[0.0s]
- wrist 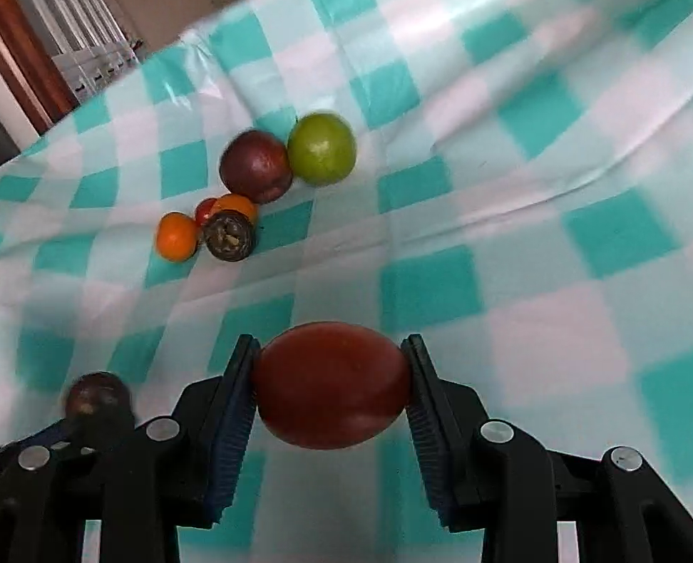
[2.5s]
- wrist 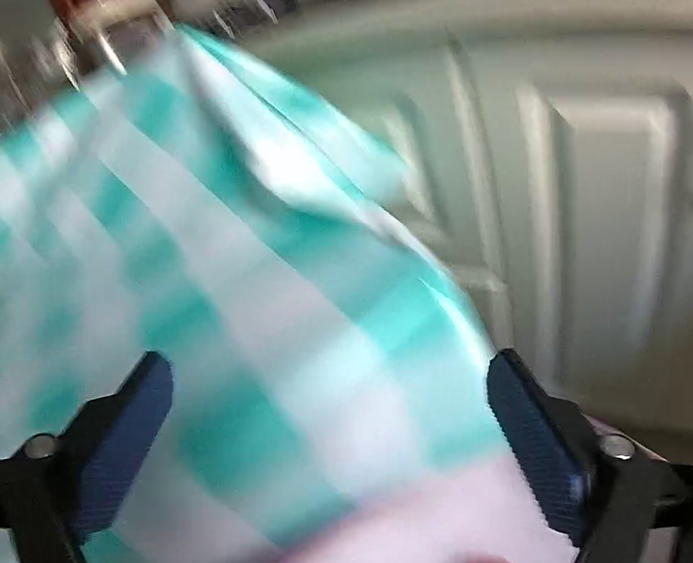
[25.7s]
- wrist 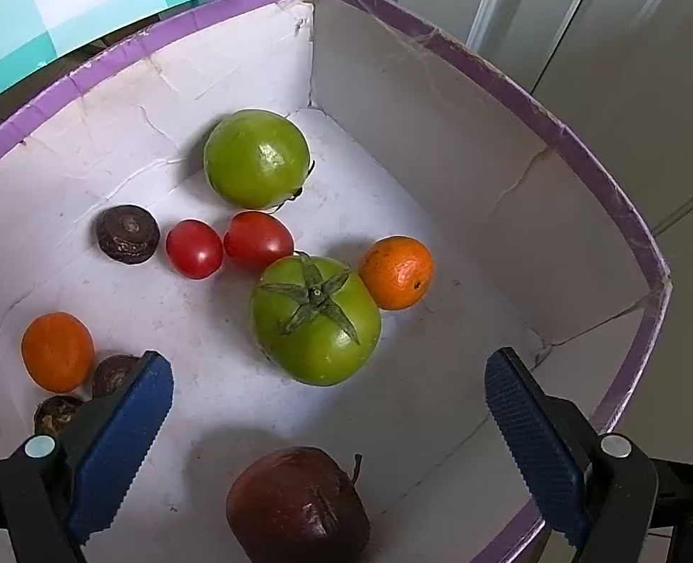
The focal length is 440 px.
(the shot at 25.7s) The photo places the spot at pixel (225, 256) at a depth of 23 cm.
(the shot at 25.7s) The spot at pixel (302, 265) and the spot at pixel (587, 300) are 14 cm apart.
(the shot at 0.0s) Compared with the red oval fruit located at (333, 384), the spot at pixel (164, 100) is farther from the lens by 31 cm.
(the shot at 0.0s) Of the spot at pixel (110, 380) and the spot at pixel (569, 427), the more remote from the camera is the spot at pixel (110, 380).
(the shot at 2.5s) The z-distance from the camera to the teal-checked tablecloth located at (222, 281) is 28 cm.
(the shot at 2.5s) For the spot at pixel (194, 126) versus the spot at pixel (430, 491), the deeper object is the spot at pixel (194, 126).
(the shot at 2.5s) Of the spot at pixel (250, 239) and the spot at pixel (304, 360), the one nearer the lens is the spot at pixel (304, 360).
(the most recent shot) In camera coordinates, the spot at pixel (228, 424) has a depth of 20 cm.
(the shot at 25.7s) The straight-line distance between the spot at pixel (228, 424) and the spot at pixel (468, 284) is 15 cm.
